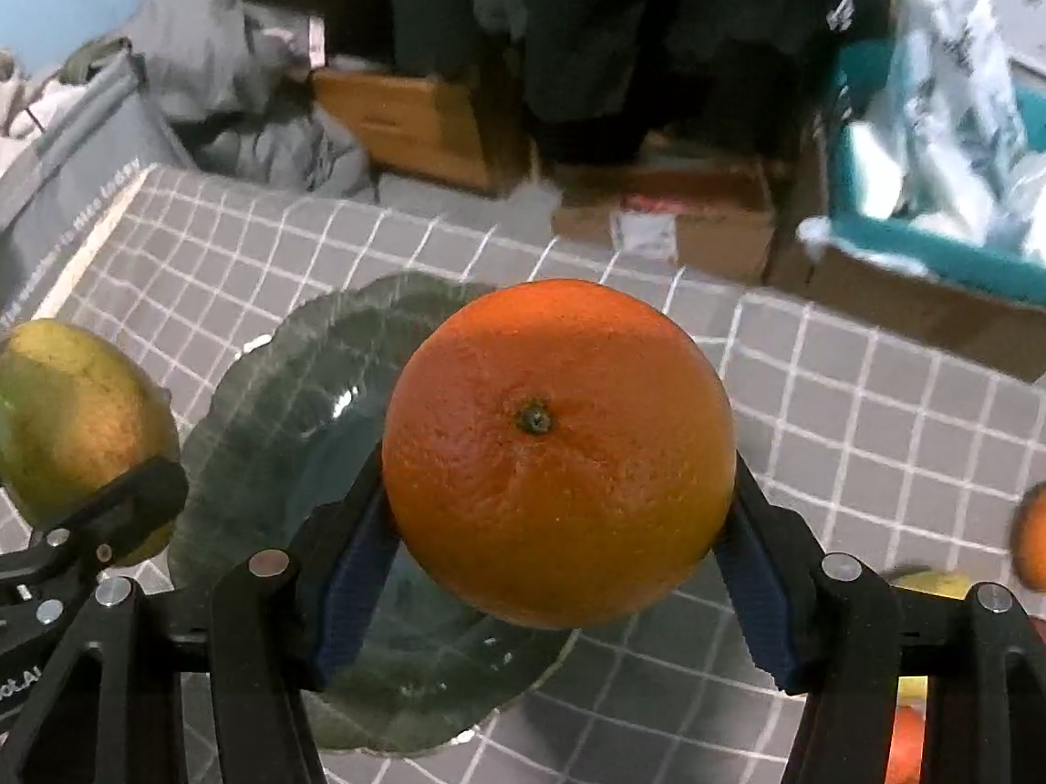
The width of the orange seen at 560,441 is 0.060 m.
